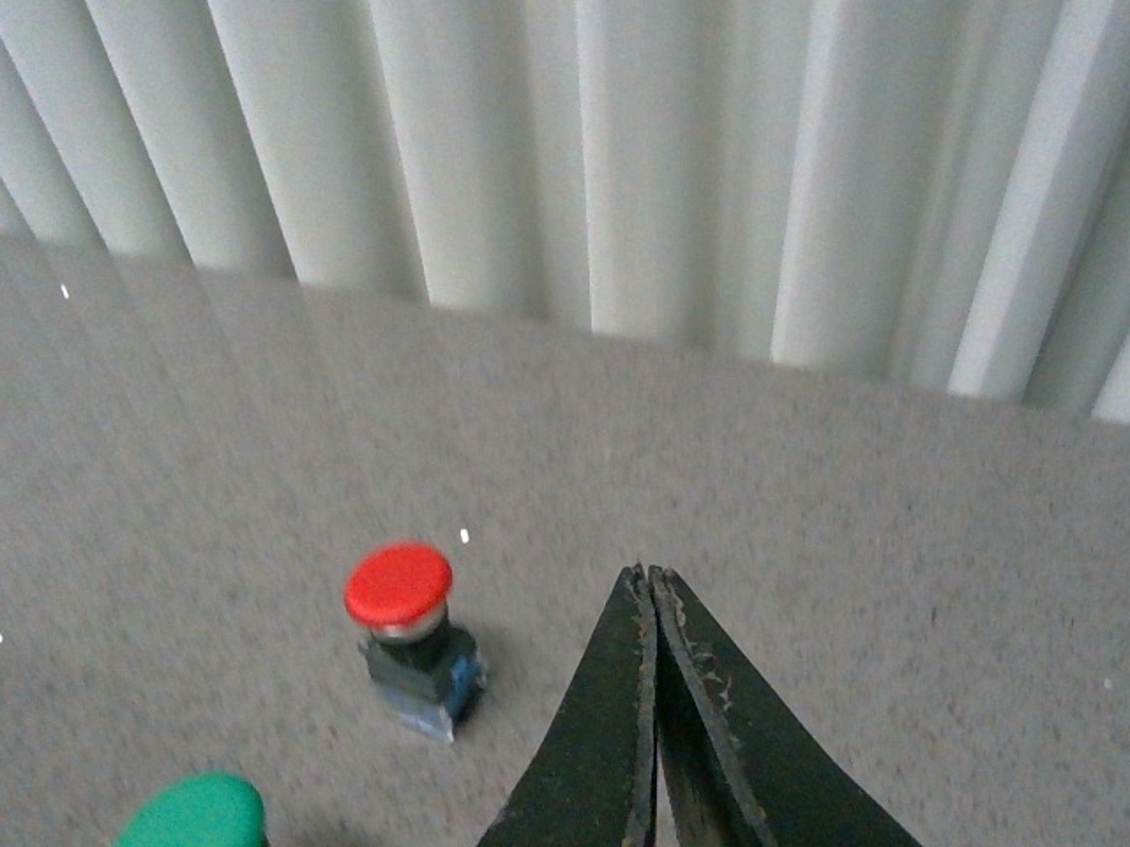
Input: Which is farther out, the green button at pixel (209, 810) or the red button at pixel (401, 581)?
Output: red button
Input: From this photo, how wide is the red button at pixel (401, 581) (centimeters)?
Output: 3.7
